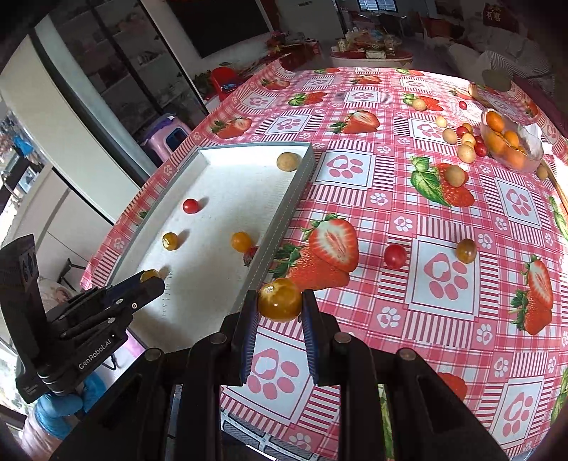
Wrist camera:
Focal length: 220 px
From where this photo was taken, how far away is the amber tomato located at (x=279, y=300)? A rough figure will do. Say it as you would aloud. eleven centimetres
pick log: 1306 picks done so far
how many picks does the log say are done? The log says 1306 picks are done.
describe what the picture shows A black gripper holds a small amber tomato-like fruit over a table with a patterned cloth, a pale tray and a bowl of orange fruit.
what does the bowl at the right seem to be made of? clear glass or plastic
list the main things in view gripper, small round produce, tray, bowl, patterned tablecloth
